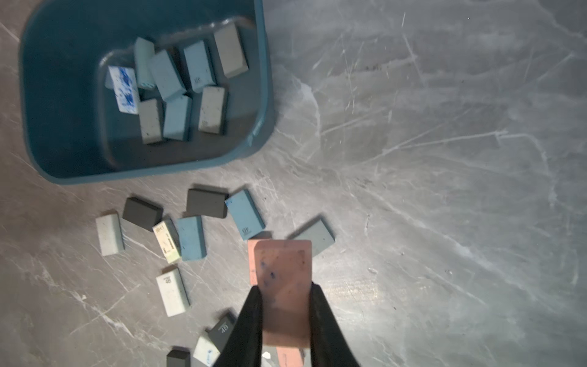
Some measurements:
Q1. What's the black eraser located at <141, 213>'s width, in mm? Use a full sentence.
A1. The black eraser located at <141, 213> is approximately 28 millimetres in width.

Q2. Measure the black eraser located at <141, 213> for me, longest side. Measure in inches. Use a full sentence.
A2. Measured along its longest side, the black eraser located at <141, 213> is about 1.9 inches.

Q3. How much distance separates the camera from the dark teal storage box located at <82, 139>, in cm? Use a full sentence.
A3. The range from the camera to the dark teal storage box located at <82, 139> is 23.7 centimetres.

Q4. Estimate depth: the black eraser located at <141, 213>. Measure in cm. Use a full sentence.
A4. Measured from the camera, the black eraser located at <141, 213> is 23.8 centimetres away.

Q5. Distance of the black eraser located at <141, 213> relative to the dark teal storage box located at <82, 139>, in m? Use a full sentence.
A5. Going straight from the dark teal storage box located at <82, 139> to the black eraser located at <141, 213> covers 0.104 metres.

